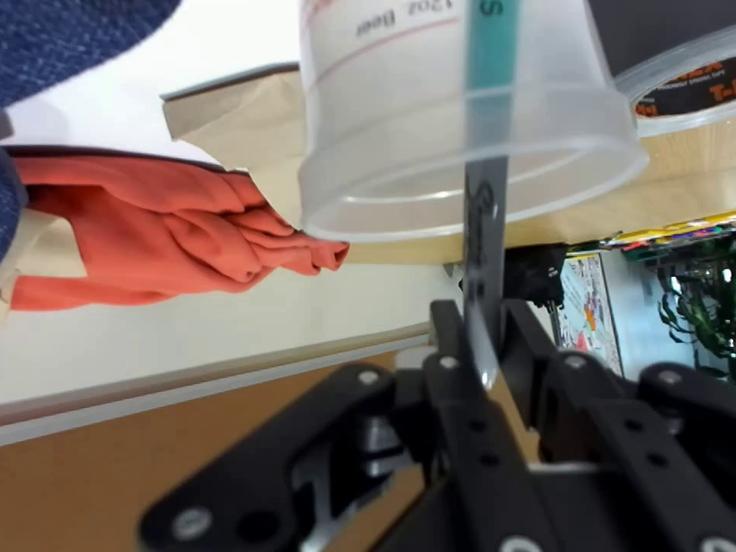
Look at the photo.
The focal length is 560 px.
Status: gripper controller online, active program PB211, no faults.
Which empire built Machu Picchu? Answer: The Inca Empire
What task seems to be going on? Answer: The gripper seems to be putting a long, thin item into a container or taking it out.
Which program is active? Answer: The active program is PB211.
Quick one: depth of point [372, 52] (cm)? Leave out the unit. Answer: 12.9
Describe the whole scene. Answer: A black gripper holds a slim teal and grey object by a translucent plastic cup. A crumpled orange-red cloth and some dark blue fabric are on the left, with a roll of tape at the upper right. Plants and a colorful picture or poster appear in the background on the right.
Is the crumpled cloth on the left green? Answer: No, the crumpled cloth on the left is orange-red.
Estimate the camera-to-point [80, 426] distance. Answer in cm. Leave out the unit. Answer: 66.1
